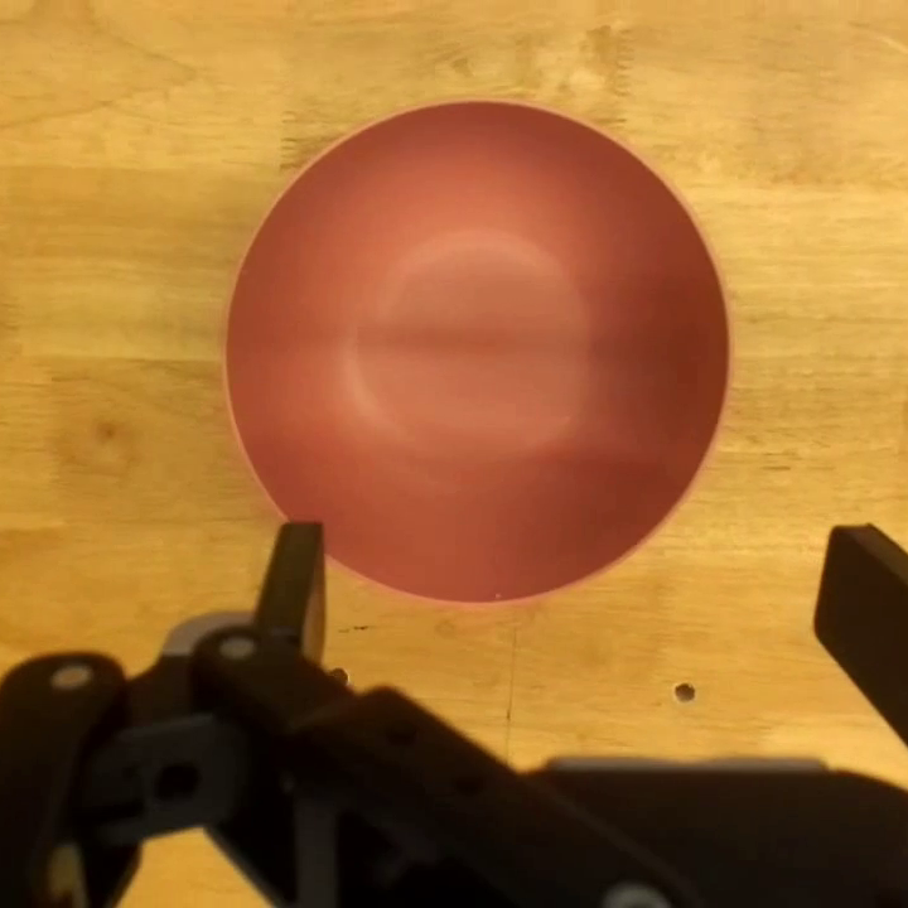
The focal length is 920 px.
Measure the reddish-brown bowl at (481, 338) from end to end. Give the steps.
Physical size ≈ 17.1 cm
Edge pixels: (226, 351), (728, 351)
Size in the image = 728 - 226 = 502 px
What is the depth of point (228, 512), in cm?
40.9
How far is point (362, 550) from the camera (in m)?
0.337
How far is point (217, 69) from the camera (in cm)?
36.2
